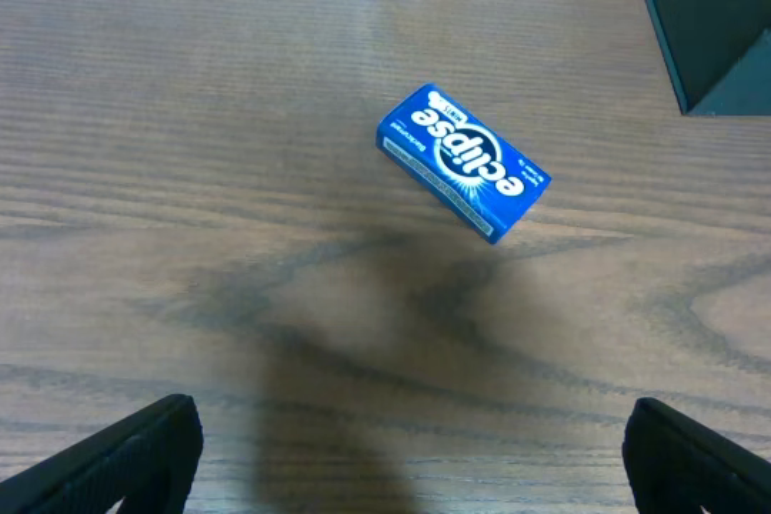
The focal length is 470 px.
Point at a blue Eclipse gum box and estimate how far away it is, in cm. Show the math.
Location: (467, 164)
Edge pixels: (397, 105), (523, 213)
Size in pixels = √((523 − 397)² + (213 − 105)²) = 166 px
Real size ≈ 7.7 cm
Depth = focal length × real size / size in pixels = 470 × 7.7 / 166 = 21.8 cm
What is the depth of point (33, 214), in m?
0.21
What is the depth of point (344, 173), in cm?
22.8
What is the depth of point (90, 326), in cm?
19.4
